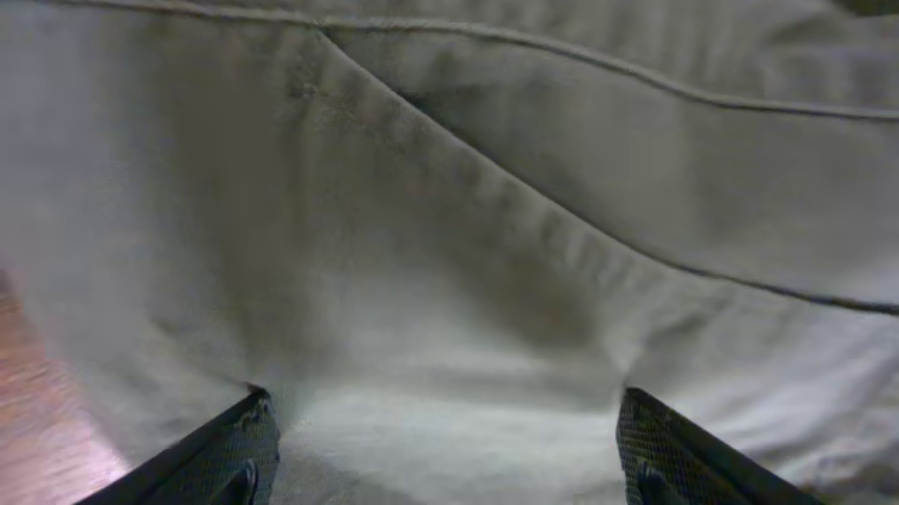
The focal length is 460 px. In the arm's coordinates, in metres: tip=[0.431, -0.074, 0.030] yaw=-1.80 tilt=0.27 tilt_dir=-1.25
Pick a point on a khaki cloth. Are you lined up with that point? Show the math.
Khaki cloth: at (464, 211)
Spot straight below the gripper: (423, 346)
Offset right in the picture ≈ 0.011 m
Offset up in the picture ≈ 0.036 m
Picture right, in the arm's axes = (cos(yaw), sin(yaw)) = (cos(-1.80), sin(-1.80)) = (-0.227, -0.974)
Picture up, in the arm's axes = (-sin(yaw), cos(yaw)) = (0.974, -0.227)
Move = offset right × picture right + offset up × picture up = 0.011 × (-0.227, -0.974) + 0.036 × (0.974, -0.227) = (0.033, -0.019) m
New position = tip + move = (0.431, -0.074) + (0.033, -0.019) = (0.464, -0.093) m
Distance to move = √(0.033² + (-0.019)²) = 0.038 m
Lined up (within 0.02 m)? 0.038 ≥ 0.02, so no
